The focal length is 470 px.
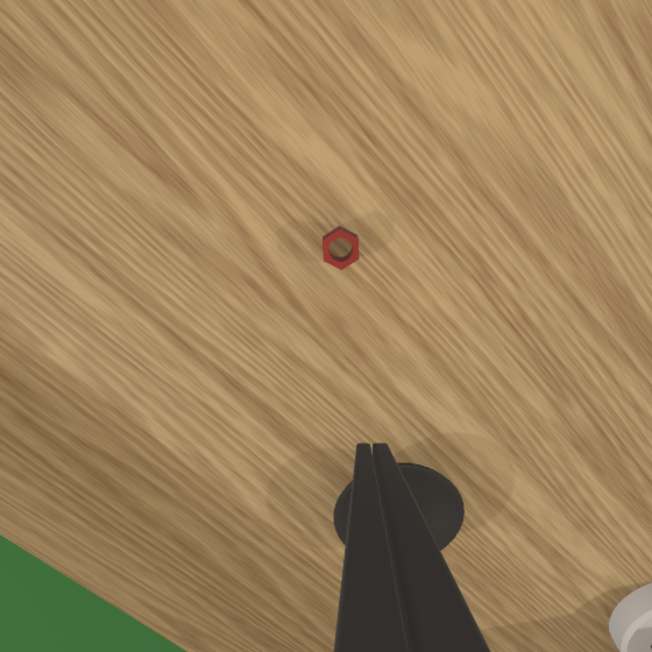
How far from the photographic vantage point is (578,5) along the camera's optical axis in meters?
0.22

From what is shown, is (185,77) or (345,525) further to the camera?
(345,525)

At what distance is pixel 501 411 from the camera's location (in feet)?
1.00

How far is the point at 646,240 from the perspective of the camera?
0.859 feet

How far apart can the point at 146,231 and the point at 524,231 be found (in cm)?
20.8

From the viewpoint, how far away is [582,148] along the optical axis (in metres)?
0.24

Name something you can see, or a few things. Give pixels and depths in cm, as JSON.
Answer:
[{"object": "nut", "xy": [346, 259], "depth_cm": 25.8}]

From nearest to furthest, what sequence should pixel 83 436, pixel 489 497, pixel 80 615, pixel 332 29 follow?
pixel 332 29, pixel 83 436, pixel 489 497, pixel 80 615

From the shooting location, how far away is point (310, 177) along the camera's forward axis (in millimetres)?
249

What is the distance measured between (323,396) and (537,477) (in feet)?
0.53

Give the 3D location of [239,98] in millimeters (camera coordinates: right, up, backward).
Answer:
(-43, 113, -234)

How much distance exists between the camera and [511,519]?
34.1 cm

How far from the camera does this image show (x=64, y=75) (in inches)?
9.06

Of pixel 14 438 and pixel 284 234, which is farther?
pixel 14 438

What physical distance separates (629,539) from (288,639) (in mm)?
278

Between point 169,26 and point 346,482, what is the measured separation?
11.20 inches

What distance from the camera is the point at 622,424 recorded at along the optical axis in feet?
1.01

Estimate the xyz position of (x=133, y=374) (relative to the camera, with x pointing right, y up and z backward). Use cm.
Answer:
(-12.0, -3.0, -29.4)
